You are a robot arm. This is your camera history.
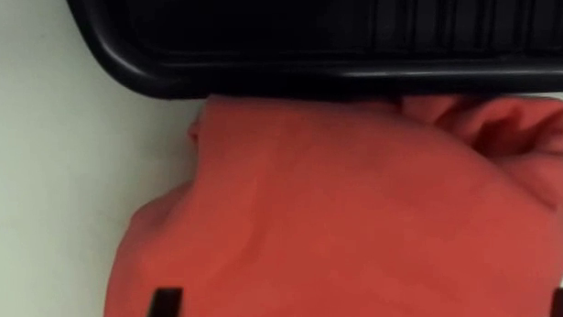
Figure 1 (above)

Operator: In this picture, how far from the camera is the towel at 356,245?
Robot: 0.249 m
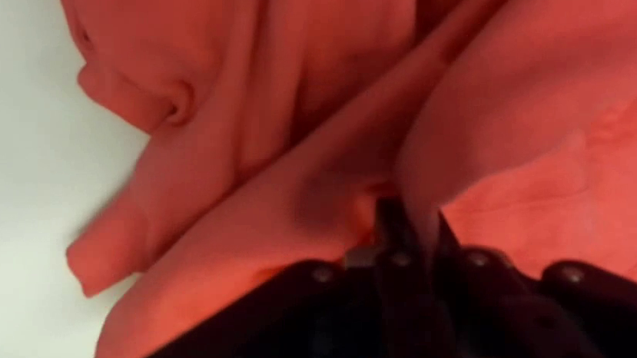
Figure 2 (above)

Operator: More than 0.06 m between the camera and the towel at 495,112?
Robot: yes
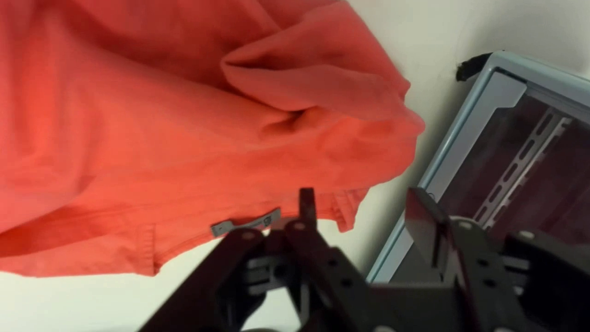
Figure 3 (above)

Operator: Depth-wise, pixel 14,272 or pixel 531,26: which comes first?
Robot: pixel 14,272
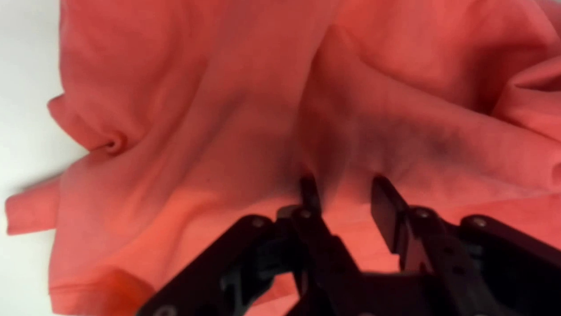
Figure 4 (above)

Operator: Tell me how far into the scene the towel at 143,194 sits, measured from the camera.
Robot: 0.164 m
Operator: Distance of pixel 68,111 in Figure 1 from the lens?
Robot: 0.294 m
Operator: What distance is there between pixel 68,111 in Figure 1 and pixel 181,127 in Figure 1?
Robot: 0.050 m
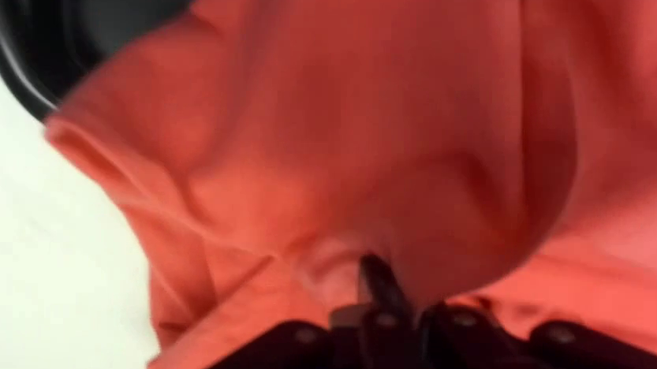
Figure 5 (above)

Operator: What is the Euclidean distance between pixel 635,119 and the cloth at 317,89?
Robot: 0.096 m
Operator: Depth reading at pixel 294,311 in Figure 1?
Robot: 0.254 m
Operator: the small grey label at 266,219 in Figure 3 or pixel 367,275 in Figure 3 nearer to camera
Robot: the small grey label at 266,219 in Figure 3
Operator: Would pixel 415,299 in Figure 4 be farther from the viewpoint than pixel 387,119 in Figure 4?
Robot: no
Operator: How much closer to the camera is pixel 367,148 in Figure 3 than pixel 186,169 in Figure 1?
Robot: 0.042 m
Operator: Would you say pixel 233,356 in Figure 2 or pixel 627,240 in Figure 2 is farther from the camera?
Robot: pixel 627,240 in Figure 2
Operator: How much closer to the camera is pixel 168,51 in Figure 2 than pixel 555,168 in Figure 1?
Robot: 0.105 m
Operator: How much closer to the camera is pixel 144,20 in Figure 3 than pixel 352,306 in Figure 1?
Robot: 0.066 m
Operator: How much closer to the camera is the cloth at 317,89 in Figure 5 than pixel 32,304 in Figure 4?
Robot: 0.042 m
